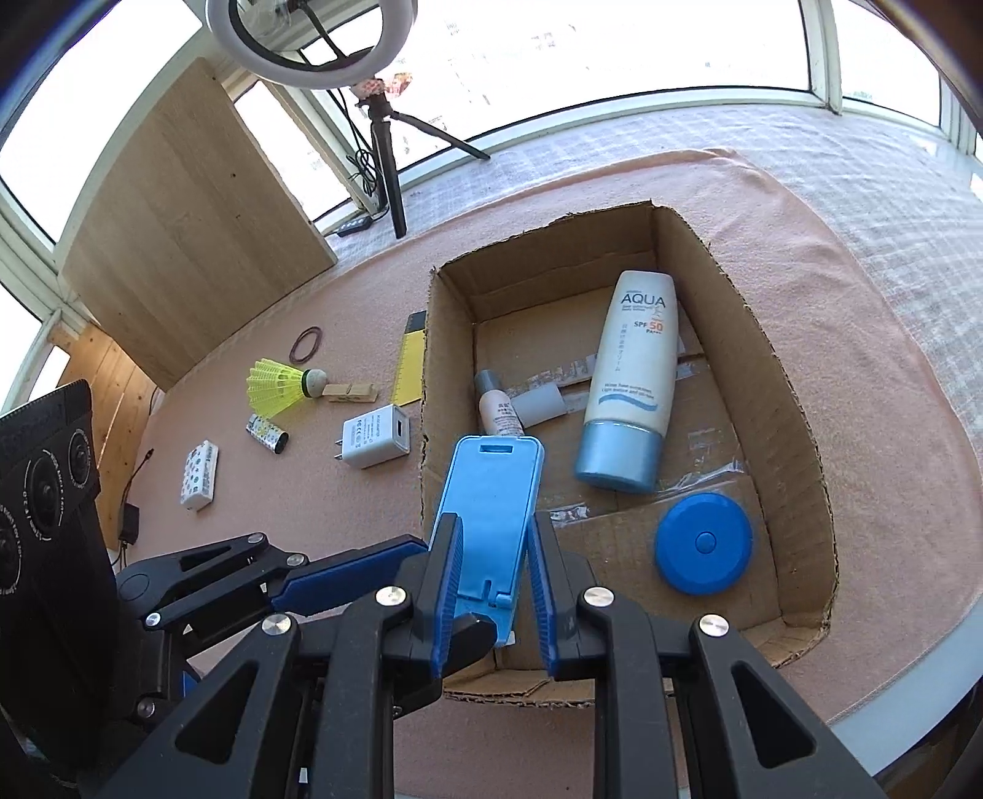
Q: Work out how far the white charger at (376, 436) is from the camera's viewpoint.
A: 0.257 meters.
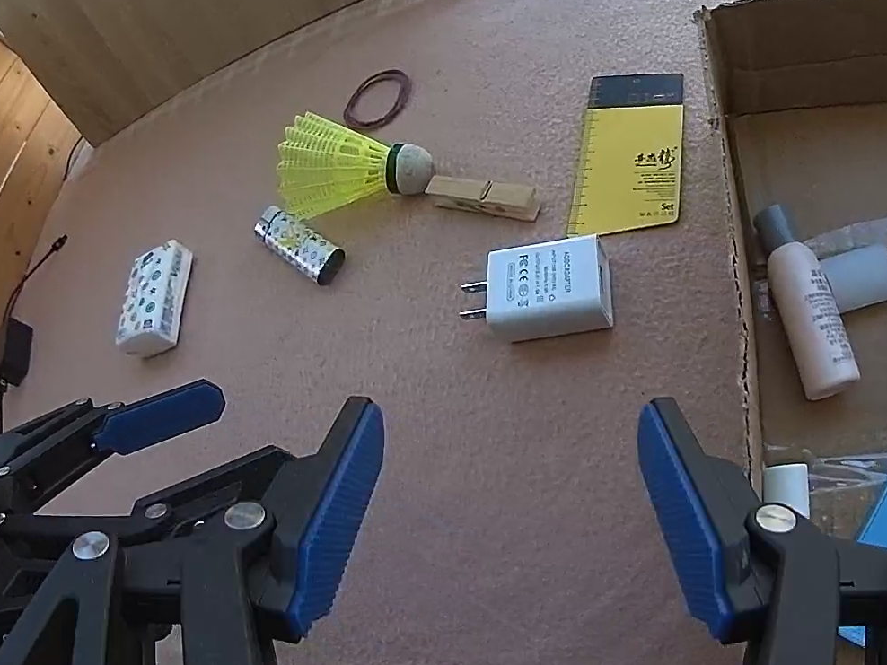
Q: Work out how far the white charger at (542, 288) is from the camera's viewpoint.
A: 0.214 meters.
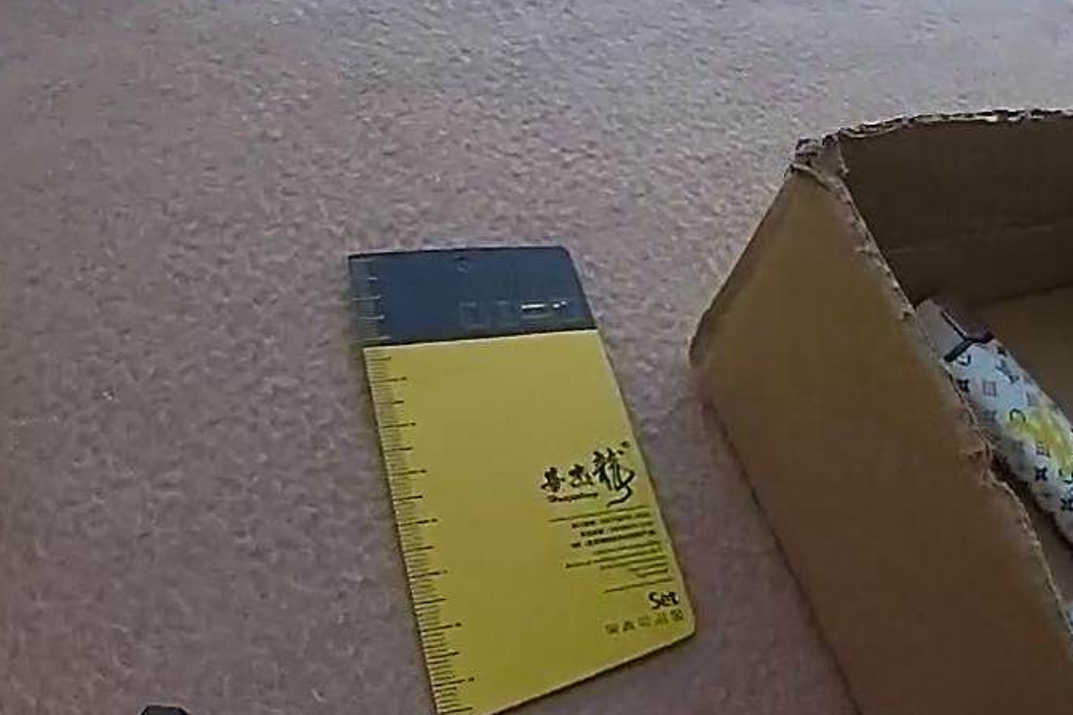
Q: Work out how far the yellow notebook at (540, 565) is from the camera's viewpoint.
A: 0.178 meters.
